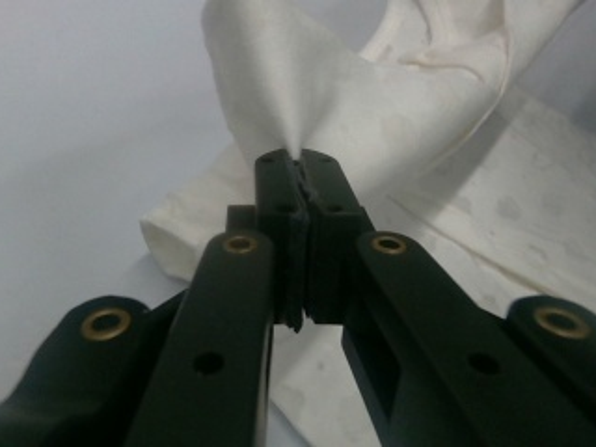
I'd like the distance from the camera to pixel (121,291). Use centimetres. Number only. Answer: 17.1
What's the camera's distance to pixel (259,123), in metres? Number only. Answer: 0.132
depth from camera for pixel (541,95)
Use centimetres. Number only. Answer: 30.9
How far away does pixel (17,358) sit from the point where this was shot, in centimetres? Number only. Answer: 14.9
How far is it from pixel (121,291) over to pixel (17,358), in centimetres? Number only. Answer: 4.6
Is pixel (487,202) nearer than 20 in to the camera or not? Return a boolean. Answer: True
